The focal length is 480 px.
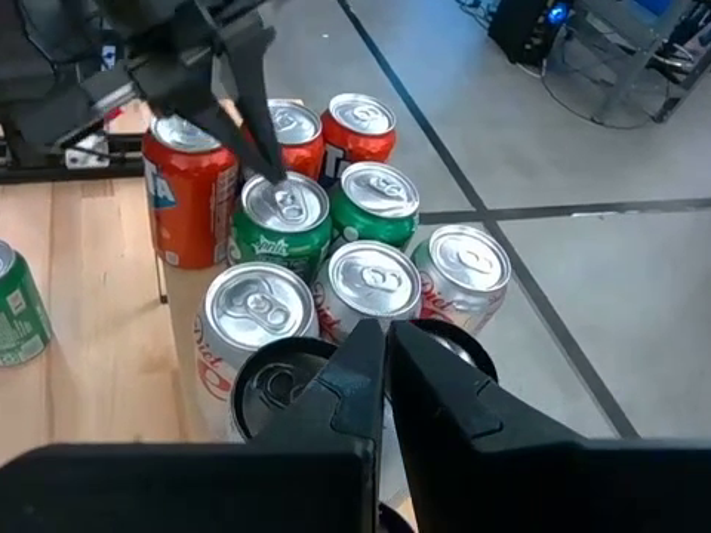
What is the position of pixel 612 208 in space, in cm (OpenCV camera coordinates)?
(127.3, -29.0, 237.6)

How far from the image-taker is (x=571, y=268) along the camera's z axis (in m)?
2.012

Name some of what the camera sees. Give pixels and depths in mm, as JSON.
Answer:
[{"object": "dark-topped can", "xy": [274, 381], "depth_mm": 182}, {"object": "green can", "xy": [282, 208], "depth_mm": 289}]

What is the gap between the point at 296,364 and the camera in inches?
7.44

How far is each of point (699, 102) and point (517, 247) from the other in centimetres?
265.1

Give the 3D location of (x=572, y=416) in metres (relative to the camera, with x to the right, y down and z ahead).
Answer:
(0.699, 0.485, 1.550)

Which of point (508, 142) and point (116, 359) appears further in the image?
point (508, 142)

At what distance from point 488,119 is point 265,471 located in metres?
2.850

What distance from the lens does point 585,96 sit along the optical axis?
10.275 feet

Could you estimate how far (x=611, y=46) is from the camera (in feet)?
10.259

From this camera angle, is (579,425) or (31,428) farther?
(579,425)

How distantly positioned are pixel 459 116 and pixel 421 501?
272.8cm

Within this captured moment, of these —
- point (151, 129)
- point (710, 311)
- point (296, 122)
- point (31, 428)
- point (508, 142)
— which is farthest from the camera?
point (508, 142)

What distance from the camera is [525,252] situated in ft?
6.609

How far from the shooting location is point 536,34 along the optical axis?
305.4 cm

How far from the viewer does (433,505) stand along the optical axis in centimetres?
7.5

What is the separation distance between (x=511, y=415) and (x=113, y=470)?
49 millimetres

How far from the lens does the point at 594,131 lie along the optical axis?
9.368 ft
